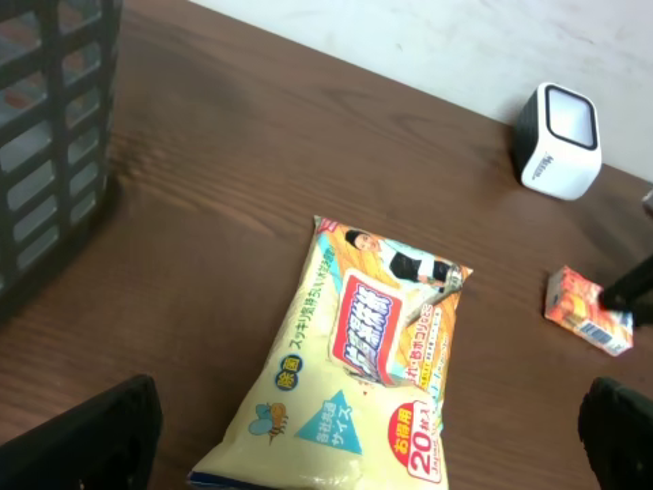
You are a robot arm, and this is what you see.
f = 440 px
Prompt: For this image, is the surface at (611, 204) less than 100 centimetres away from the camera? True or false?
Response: True

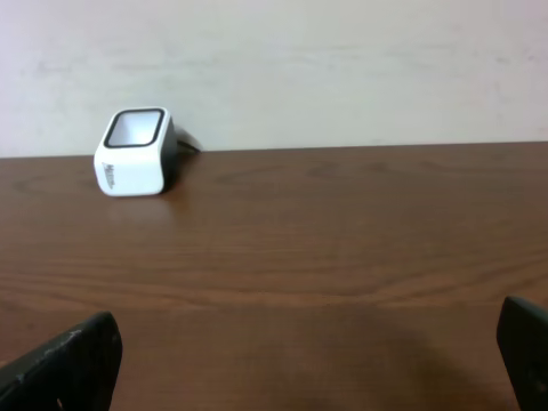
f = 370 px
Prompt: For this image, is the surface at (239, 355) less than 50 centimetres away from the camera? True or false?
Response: True

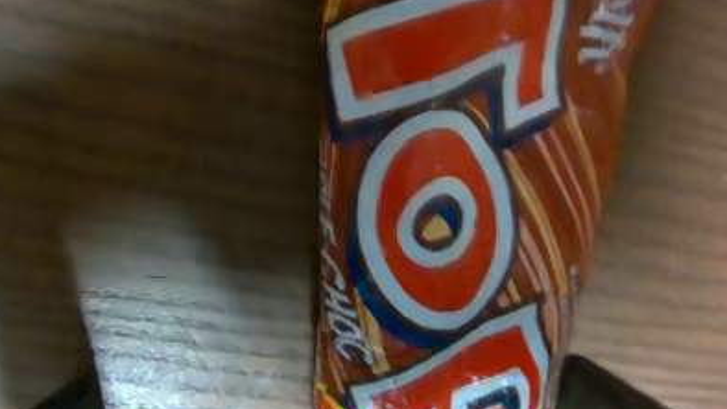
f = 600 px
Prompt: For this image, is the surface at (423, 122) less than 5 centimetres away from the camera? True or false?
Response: False

